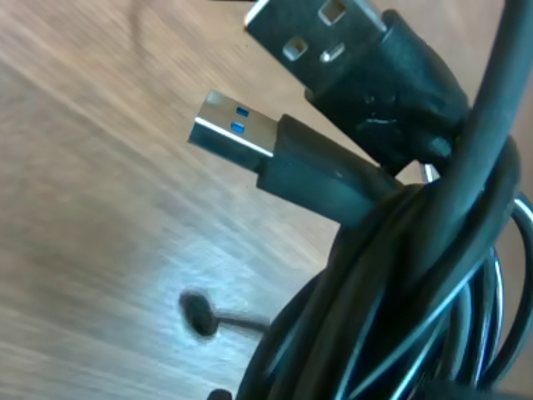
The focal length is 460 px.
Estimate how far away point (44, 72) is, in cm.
16.1
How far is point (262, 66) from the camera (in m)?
0.22
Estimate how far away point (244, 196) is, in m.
0.23
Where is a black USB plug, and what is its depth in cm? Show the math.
Pixel: (311, 172)
Edge pixels: (272, 194), (310, 129)
Span in the image = sqrt((310 - 272)^2 + (194 - 129)^2) = 75 px
True span: about 1.6 cm
Distance from the camera = focal length * true span / span in the image = 460 * 1.6 / 75 = 9.8 cm
